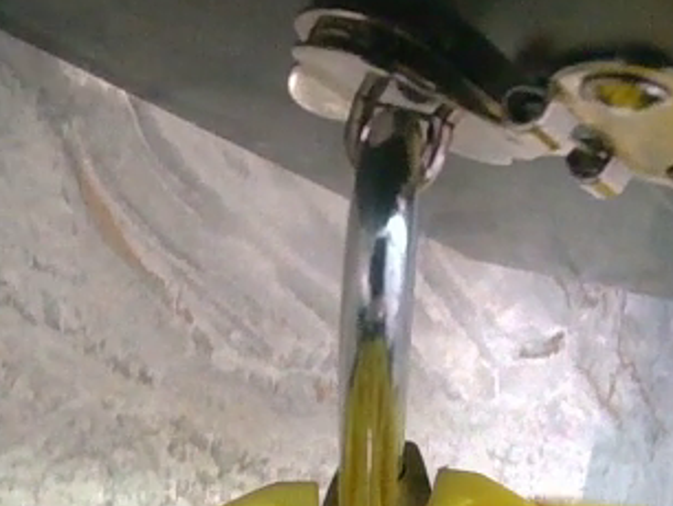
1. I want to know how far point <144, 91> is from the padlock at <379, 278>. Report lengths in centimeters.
About 5.5 cm apart.
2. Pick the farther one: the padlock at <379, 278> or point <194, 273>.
Point <194, 273>, by depth.
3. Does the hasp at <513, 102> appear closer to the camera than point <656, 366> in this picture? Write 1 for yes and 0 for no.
1
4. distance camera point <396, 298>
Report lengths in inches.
Looks like 2.8 in.
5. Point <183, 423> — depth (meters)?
Roughly 0.134 m from the viewpoint.
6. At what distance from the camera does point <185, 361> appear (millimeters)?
Around 132 mm.
